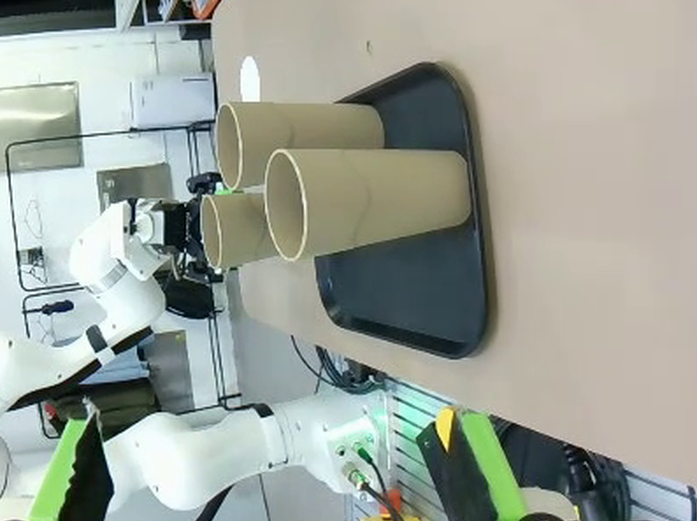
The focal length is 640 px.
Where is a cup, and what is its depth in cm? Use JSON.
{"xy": [253, 130], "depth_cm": 57.1}
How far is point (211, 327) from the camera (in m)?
4.531
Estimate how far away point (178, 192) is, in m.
4.406
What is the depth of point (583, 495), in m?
0.537
